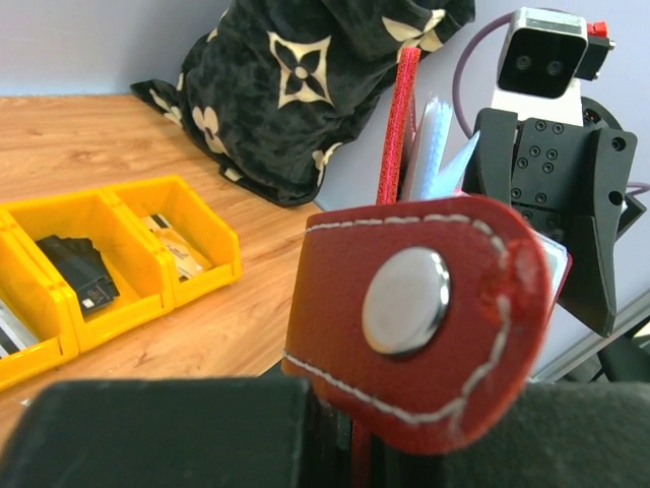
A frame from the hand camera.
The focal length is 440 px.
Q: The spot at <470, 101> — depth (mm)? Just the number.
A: 801
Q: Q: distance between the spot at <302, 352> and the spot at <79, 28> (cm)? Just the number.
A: 88.6
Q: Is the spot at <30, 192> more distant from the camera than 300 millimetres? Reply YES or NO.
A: YES
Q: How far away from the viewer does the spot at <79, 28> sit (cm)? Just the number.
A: 77.4
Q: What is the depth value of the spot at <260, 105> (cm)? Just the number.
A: 76.9
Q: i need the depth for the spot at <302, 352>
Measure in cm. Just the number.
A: 8.1
